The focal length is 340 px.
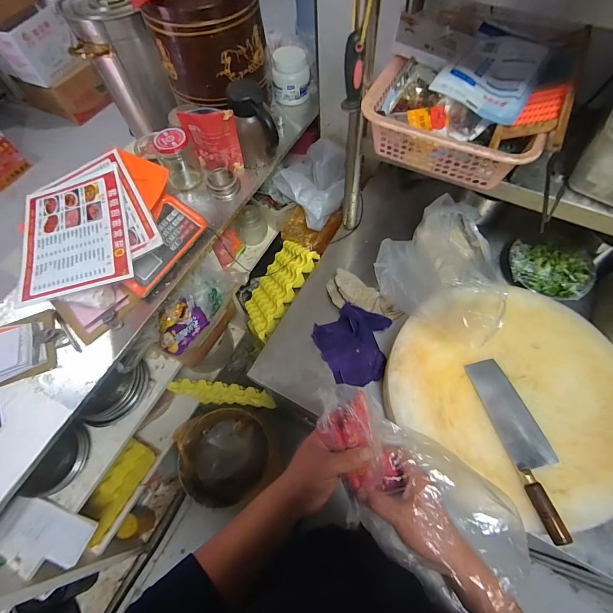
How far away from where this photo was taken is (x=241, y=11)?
0.795m

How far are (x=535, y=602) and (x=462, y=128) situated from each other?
1.683m

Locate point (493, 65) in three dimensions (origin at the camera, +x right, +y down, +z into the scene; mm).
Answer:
(342, -442, 623)

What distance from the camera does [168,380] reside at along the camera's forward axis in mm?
987

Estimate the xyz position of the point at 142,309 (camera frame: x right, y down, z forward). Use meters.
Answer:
(-0.375, 0.007, 0.776)

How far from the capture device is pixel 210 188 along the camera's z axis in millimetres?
905

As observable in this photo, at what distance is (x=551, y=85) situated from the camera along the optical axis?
1.865 feet

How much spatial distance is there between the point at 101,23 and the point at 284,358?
1207mm

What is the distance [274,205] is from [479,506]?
106.9cm

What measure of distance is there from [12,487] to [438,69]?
109.2cm

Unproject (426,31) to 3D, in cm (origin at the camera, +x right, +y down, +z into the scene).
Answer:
(22.4, -51.5, 63.5)

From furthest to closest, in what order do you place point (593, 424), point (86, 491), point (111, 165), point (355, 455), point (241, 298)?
point (241, 298), point (86, 491), point (111, 165), point (593, 424), point (355, 455)

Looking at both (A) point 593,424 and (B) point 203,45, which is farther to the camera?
(B) point 203,45

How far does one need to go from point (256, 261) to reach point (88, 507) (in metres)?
0.887

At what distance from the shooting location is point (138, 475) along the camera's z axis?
3.486ft

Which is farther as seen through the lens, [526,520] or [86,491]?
[86,491]

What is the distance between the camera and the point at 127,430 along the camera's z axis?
3.025ft

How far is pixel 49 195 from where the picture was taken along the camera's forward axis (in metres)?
0.751

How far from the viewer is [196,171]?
3.052 ft

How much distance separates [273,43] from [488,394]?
1174mm

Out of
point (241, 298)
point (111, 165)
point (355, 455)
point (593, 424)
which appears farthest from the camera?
point (241, 298)

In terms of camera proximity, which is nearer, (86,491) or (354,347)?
(354,347)

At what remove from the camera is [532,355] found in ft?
2.293
